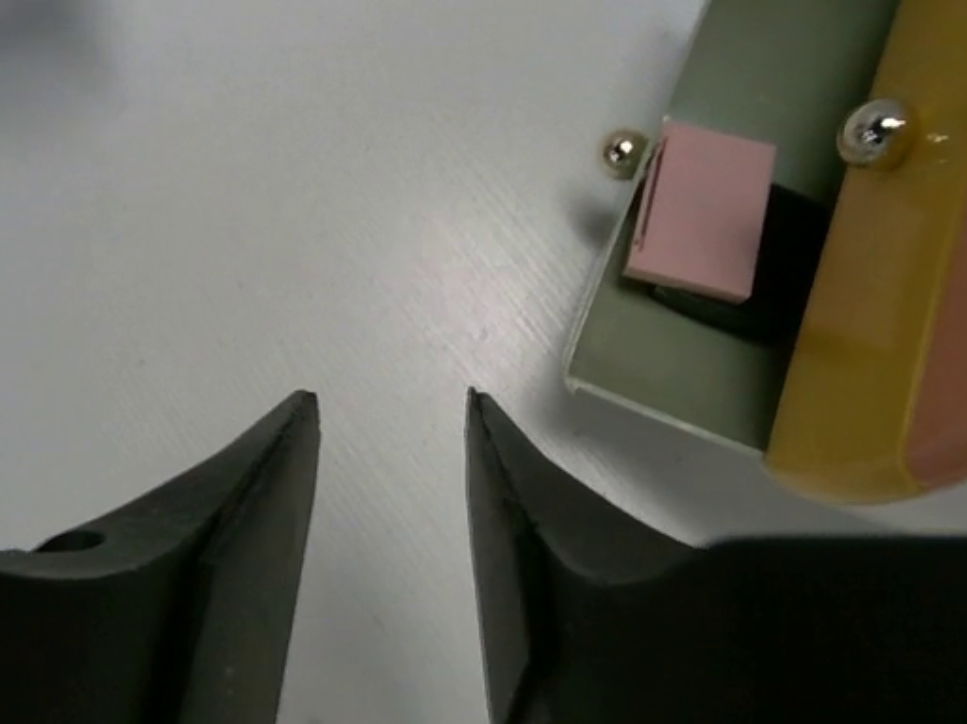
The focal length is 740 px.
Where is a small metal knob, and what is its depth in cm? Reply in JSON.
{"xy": [877, 136], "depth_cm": 22.8}
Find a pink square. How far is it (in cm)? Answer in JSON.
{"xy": [696, 240], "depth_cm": 31.0}
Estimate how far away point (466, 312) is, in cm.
36.7
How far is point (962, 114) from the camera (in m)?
0.203
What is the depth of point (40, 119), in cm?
40.4
